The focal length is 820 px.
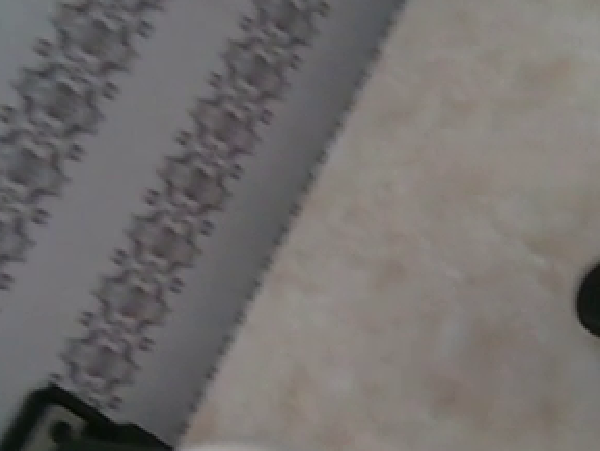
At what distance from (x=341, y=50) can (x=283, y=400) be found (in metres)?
0.371

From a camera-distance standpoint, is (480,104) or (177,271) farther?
(177,271)

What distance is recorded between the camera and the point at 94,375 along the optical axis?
746 mm

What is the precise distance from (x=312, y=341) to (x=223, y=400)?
0.359 feet

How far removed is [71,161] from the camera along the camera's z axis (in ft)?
2.354

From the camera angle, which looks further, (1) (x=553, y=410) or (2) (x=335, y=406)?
(2) (x=335, y=406)

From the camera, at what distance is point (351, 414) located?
1.860 ft

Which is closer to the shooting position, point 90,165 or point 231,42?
point 90,165

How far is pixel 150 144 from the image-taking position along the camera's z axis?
0.749 m

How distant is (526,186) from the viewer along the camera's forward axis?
1.779 feet

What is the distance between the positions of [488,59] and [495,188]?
0.131 metres

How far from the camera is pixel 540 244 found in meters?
0.507

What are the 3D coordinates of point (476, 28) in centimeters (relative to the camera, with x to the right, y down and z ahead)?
(14.6, -16.1, 67.8)

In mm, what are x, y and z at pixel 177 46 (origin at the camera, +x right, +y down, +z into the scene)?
(-103, -152, 751)

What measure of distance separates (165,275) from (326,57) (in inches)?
10.41

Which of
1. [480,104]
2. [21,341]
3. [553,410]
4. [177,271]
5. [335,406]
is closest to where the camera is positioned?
[553,410]

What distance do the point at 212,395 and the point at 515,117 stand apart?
0.349 meters

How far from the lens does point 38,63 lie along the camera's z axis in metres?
0.696

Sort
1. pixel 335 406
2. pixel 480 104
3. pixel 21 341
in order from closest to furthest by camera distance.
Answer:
pixel 335 406 → pixel 480 104 → pixel 21 341

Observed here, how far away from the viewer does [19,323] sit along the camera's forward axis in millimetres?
710

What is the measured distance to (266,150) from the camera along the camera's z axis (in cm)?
80.7

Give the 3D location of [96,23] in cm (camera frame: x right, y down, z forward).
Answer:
(-16.2, -16.1, 71.5)

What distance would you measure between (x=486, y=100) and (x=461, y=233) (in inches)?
4.52
